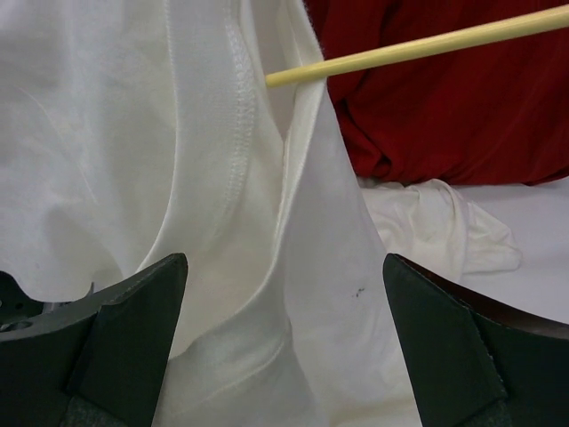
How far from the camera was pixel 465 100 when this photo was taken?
0.38 meters

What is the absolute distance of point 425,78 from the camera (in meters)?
0.39

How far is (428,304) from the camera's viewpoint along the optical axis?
0.342 feet

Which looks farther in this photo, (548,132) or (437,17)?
(548,132)

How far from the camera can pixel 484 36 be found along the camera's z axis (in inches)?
3.59

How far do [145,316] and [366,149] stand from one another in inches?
14.13

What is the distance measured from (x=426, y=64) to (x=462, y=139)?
0.324 feet

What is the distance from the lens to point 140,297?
0.10m

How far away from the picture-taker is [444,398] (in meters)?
0.09

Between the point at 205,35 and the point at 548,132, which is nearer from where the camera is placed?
the point at 205,35

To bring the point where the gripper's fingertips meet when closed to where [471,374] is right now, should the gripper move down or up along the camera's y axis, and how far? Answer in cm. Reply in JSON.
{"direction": "down", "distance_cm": 1.7}

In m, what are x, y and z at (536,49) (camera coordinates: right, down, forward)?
(0.259, -0.175, 0.358)

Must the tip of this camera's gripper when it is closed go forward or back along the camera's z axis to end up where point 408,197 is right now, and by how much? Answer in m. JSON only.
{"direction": "forward", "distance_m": 0.243}

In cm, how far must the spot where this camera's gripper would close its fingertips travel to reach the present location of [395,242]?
27.9

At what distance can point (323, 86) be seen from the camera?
119 millimetres

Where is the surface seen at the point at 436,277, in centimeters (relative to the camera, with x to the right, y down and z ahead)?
(4.9, 2.0, 11.4)

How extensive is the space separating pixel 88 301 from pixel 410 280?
0.329 feet

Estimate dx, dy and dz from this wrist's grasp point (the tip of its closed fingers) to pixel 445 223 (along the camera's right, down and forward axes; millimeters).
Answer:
(181, -12, 246)

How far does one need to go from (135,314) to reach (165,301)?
0.083ft

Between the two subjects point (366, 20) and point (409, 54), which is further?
point (366, 20)

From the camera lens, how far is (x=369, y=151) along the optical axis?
417 millimetres

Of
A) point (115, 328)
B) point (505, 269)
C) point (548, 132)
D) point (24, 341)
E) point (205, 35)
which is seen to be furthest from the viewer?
point (548, 132)

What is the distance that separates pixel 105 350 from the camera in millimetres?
84

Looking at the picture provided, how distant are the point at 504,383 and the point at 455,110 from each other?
38.4 cm

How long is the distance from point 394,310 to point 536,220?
1.442ft

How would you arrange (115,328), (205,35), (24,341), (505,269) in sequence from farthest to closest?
(505,269) → (205,35) → (115,328) → (24,341)

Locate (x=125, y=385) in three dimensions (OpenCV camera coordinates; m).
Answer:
(-0.045, 0.046, 0.095)
